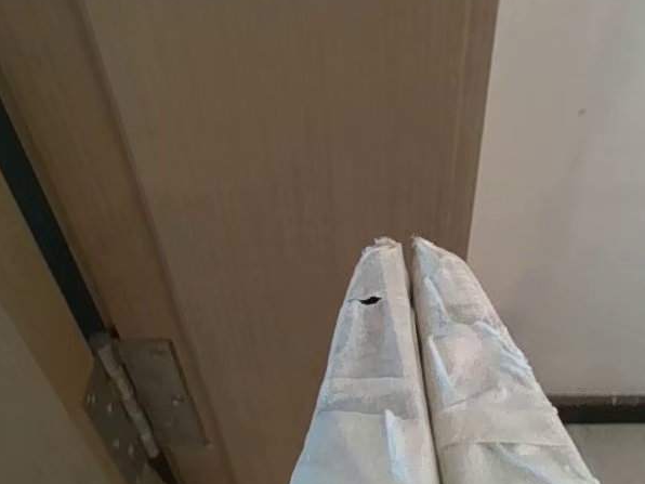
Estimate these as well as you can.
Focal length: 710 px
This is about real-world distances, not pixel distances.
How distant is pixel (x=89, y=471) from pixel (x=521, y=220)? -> 410 millimetres
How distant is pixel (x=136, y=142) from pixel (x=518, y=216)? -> 358 millimetres
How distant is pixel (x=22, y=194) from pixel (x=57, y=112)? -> 59 millimetres
